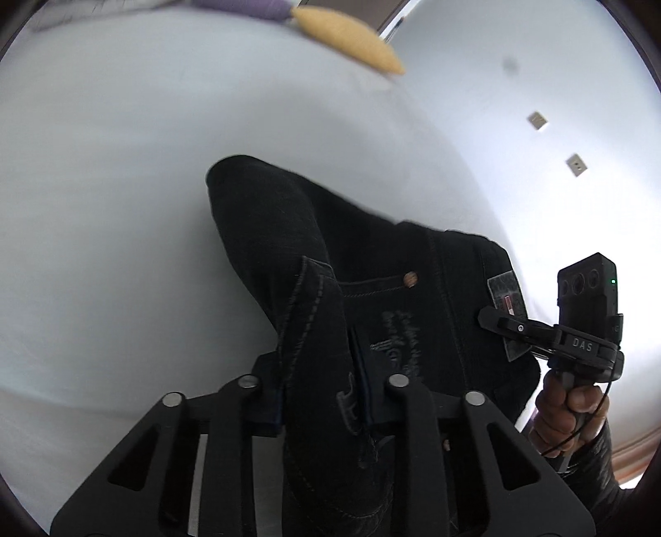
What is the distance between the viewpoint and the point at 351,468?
6.9cm

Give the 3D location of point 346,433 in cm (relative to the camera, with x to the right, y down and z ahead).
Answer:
(0.6, 5.6, 7.5)

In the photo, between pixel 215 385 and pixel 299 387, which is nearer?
pixel 299 387

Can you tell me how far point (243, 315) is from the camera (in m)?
0.160

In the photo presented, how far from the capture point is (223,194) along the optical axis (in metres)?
0.134

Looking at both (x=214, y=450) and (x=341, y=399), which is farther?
(x=341, y=399)

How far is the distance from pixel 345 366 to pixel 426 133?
0.666 metres

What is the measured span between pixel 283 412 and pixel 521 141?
1.761 m

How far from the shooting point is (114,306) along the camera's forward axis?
0.115m

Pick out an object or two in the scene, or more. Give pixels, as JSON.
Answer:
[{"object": "wall", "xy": [557, 123]}, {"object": "folded black jeans", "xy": [372, 264]}, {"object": "yellow pillow", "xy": [347, 37]}, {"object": "white bed sheet", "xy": [103, 206]}]

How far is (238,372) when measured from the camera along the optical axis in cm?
14.1

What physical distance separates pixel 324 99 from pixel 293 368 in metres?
0.440

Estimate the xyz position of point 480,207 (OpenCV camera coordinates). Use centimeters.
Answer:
(34.5, -14.3, 50.1)

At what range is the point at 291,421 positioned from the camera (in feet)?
0.254

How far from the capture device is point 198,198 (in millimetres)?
179

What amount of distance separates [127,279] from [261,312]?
94 millimetres

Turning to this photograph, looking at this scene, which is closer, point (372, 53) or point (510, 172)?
point (372, 53)

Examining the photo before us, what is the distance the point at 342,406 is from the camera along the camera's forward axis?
81mm
